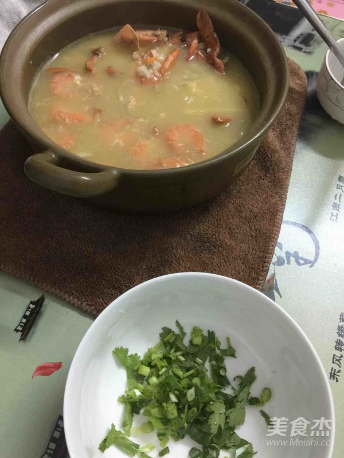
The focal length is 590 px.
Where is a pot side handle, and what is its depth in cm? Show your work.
Position in the image: (69, 177)
Endpoints: (24, 166), (113, 188)
Size in pixels = sqrt((113 - 24)^2 + (188 - 166)^2) = 92 px
Physical size: about 7.0 cm
Depth = focal length * physical size / size in pixels = 590 * 7.0 / 92 = 44.9 cm
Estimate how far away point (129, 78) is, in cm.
60.7
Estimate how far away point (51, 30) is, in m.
0.580
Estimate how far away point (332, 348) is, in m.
0.516
